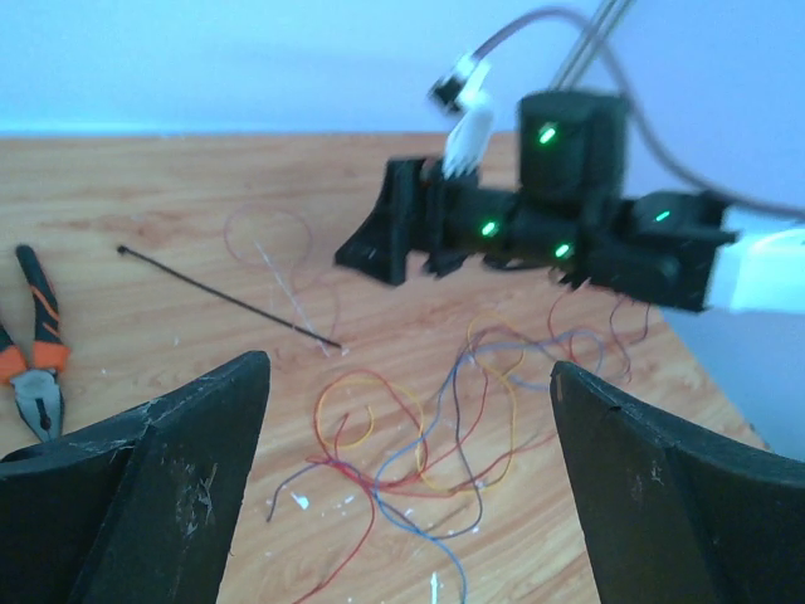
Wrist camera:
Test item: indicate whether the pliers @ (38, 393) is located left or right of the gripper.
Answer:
From what I can see, left.
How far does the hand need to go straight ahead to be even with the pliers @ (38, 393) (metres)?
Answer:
0.106 m along the approach axis.
